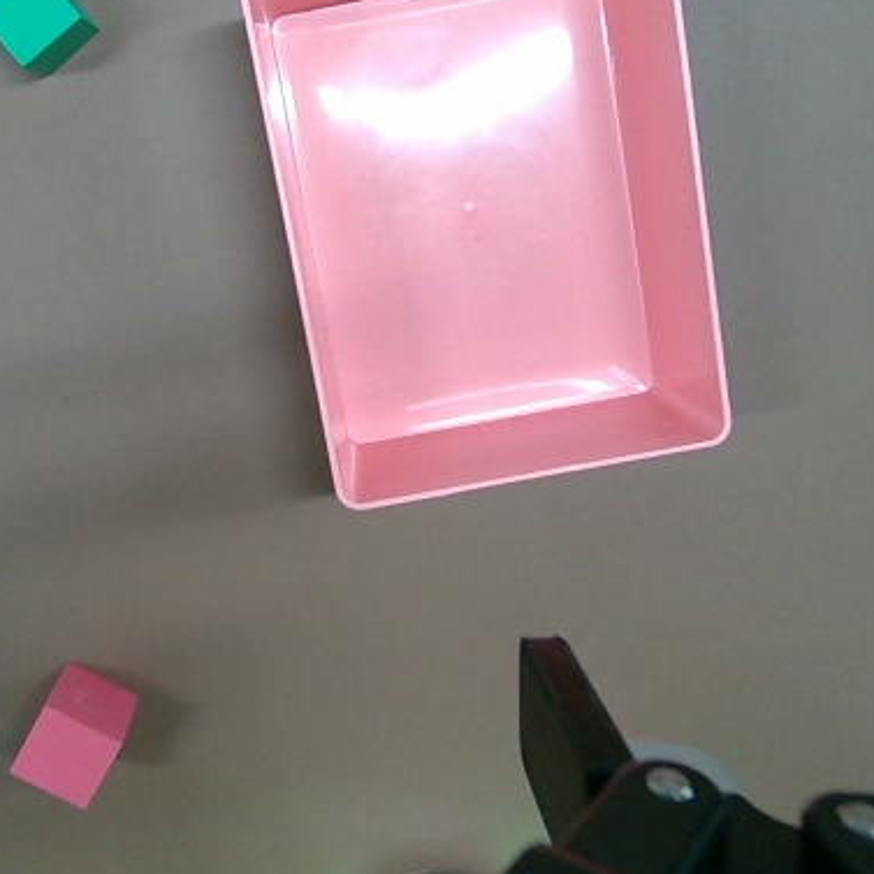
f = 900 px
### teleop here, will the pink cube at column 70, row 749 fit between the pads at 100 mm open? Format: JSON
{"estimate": true}

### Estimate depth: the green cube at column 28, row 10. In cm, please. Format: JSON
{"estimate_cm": 55.1}

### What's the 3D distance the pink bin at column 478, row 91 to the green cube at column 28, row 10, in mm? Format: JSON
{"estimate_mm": 292}

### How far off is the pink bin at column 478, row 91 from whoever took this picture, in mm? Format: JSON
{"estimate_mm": 599}

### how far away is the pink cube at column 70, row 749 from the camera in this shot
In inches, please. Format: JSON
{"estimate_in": 24.4}

